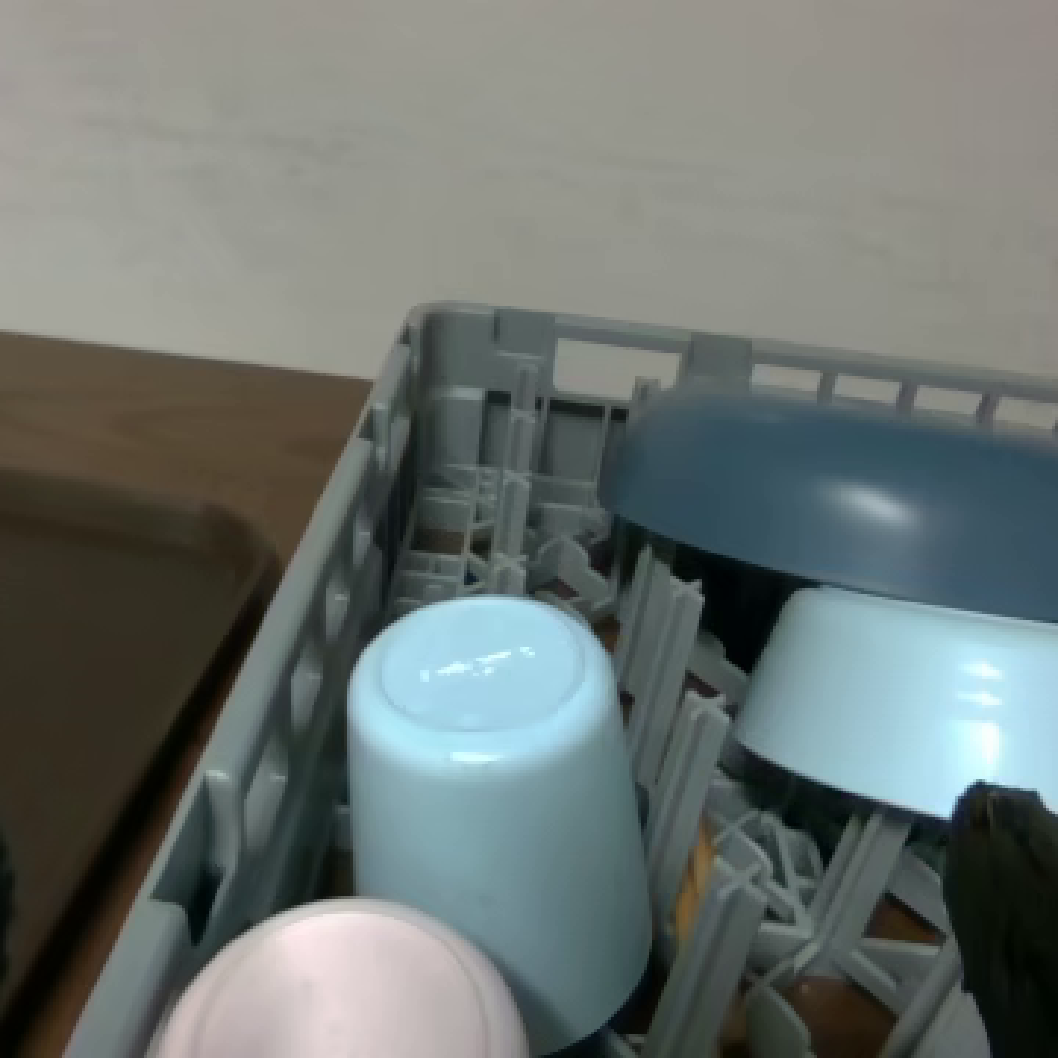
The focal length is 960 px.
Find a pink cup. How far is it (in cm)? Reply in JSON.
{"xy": [333, 985], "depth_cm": 14.2}
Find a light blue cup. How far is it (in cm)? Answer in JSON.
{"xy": [495, 768], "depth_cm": 17.6}
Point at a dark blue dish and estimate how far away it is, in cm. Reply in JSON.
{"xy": [877, 504], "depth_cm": 27.7}
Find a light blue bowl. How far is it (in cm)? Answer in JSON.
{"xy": [968, 706], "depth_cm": 22.9}
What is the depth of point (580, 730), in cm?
18.4
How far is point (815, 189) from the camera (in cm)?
52.8
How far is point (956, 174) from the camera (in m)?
0.51
